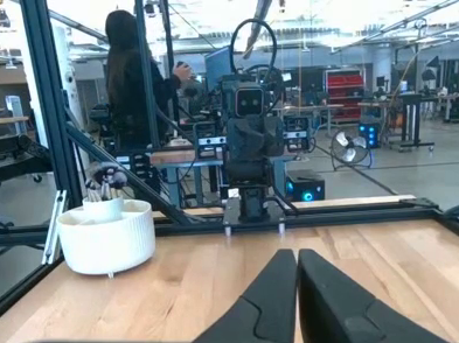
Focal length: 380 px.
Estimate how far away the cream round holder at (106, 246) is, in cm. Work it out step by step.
True span ≈ 13.8 cm
Edges: (62, 247), (153, 232)
Apparent span = √((153 − 62)² + (247 − 232)²) = 92 px
Depth = focal length × true span ÷ apparent span = 380 × 13.8 ÷ 92 = 57.0 cm
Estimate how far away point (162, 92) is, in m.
2.059
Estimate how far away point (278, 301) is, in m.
0.074
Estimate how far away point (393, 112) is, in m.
4.155
